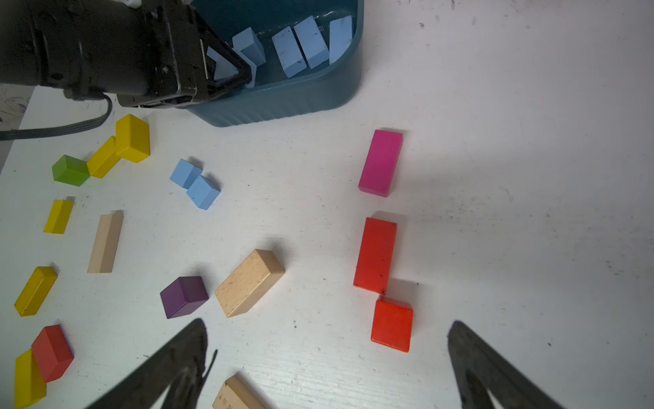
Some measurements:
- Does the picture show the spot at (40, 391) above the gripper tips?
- No.
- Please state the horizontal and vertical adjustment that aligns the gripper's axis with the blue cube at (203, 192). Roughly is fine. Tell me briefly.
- You'd move 6 in left and 1 in down.
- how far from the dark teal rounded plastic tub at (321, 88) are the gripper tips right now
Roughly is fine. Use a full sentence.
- Distance from the claw tips to the dark teal rounded plastic tub at (321, 88) is estimated at 8 in.
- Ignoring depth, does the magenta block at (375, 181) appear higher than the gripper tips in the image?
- Yes.
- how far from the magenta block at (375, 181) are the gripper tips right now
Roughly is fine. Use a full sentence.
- Distance from the claw tips to the magenta block at (375, 181) is estimated at 6 in.
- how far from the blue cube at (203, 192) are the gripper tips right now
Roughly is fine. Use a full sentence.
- Distance from the claw tips to the blue cube at (203, 192) is estimated at 10 in.
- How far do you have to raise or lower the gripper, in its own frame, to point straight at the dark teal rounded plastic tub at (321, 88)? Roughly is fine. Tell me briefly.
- It's 3 in up.
